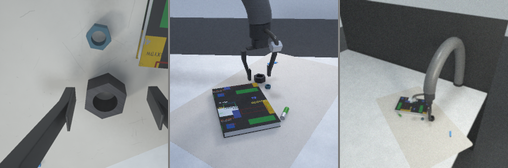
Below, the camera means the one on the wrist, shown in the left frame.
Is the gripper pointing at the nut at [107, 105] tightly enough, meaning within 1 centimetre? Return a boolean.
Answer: false
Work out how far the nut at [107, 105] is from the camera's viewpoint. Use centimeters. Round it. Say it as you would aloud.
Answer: nineteen centimetres
